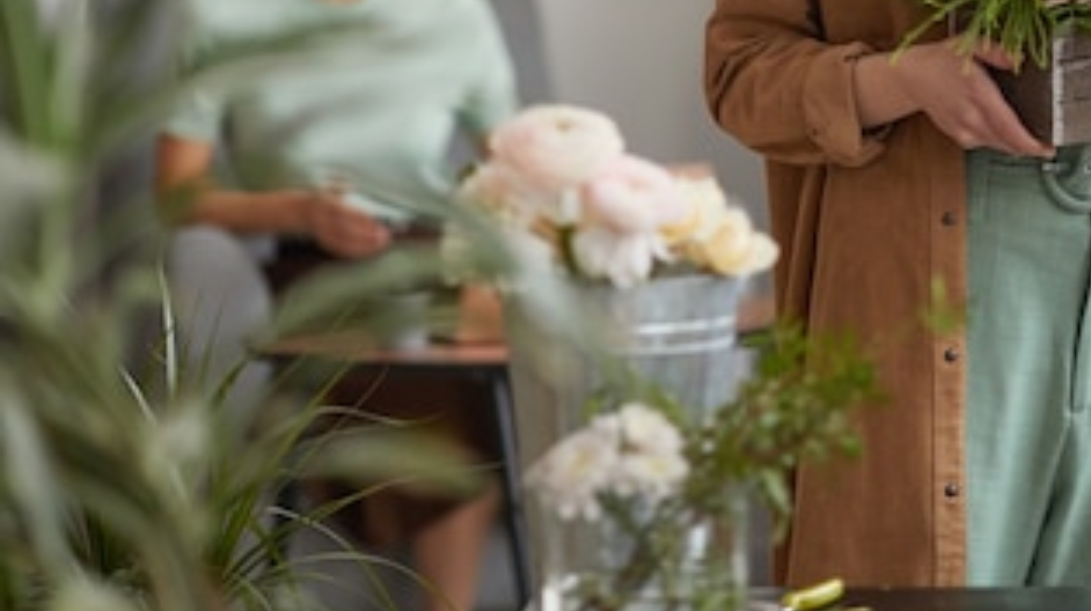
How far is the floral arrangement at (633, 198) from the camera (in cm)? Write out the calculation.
Endpoints: (494, 129), (752, 278)
Actual size ≈ 21.0 cm
Apparent size = √((752 - 494)² + (278 - 129)²) = 298 px
Focal length ≈ 5050 px
Depth = focal length × actual size / apparent size = 5050 × 21.0 / 298 = 355.9 cm
